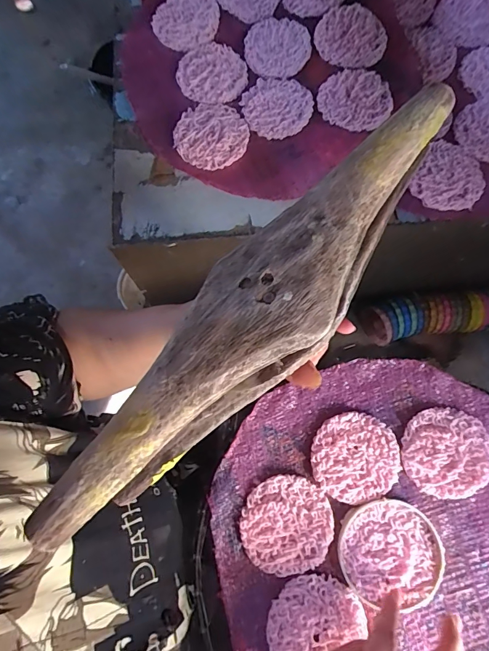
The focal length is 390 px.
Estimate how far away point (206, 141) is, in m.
0.416
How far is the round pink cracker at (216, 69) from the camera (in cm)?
44.7
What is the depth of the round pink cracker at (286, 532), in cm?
34.2
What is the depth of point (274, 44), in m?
0.452
